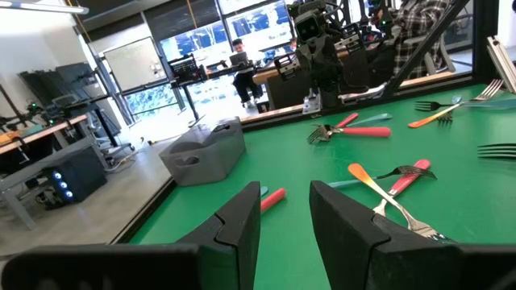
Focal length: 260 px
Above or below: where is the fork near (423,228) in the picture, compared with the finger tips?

below

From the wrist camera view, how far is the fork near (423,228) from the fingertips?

~25.5 centimeters

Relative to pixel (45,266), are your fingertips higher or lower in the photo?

higher

